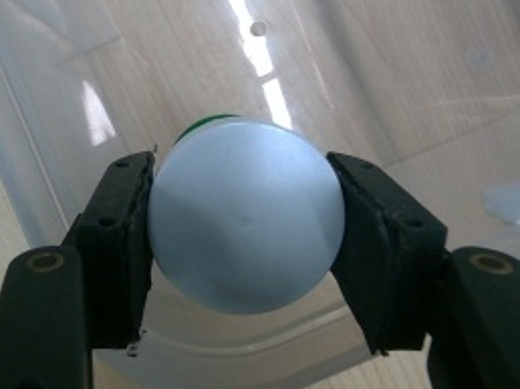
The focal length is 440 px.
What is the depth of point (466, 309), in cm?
5.8
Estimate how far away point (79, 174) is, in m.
0.18
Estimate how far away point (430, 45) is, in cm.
17.8
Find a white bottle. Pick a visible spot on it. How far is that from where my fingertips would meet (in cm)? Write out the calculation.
Where the fingertips would meet: at (235, 184), depth: about 11.2 cm
White bottle: at (244, 220), depth: about 7.9 cm
Forward = object depth - fingertip depth = 7.9 - 11.2 = -3.3 cm
Right of the fingertips: about -0.1 cm
Down from the fingertips: about 0.5 cm
Distance = sqrt(forward^2 + right^2 + down^2) = sqrt((-3.3)^2 + (-0.1)^2 + 0.5^2) = 3.3 cm
